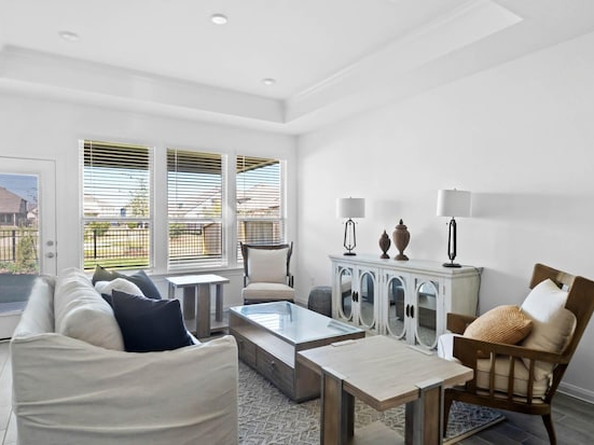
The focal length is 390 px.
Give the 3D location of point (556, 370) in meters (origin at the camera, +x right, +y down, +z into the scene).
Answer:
(1.50, 0.86, 2.28)

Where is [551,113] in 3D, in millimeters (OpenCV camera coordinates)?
(1995, -855, 3090)

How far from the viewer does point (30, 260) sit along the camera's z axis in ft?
13.9

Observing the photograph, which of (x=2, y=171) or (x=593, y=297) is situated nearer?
(x=593, y=297)

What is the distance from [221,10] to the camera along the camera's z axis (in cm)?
297

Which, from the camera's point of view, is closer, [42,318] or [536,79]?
[42,318]

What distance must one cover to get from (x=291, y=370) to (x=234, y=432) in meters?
0.93

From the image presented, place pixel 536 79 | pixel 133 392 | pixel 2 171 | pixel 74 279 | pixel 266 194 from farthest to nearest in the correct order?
pixel 266 194 → pixel 2 171 → pixel 536 79 → pixel 74 279 → pixel 133 392

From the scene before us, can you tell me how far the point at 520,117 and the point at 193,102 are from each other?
3.39m

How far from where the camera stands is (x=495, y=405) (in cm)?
230

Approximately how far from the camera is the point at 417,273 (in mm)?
3608

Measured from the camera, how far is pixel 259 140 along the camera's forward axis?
574 cm

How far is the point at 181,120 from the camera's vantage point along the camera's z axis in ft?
16.7

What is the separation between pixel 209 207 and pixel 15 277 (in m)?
2.36

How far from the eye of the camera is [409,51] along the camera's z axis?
11.4 feet

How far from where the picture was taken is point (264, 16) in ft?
10.1

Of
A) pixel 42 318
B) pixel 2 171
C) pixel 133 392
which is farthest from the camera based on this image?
pixel 2 171

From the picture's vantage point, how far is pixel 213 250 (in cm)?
550

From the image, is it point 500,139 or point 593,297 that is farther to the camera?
point 500,139

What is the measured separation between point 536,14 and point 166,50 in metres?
3.01

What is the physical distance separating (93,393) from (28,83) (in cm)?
341

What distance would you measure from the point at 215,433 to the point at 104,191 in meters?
3.69

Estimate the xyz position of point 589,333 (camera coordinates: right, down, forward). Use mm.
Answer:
(2120, 806, 2864)
